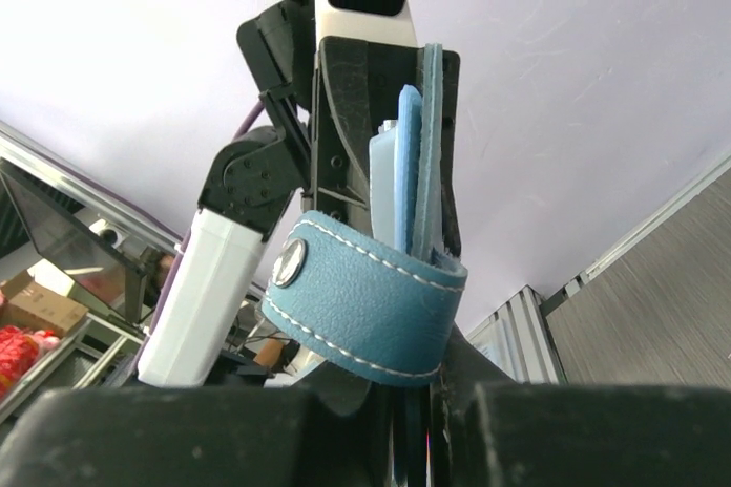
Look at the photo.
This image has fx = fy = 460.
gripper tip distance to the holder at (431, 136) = 6.7 centimeters
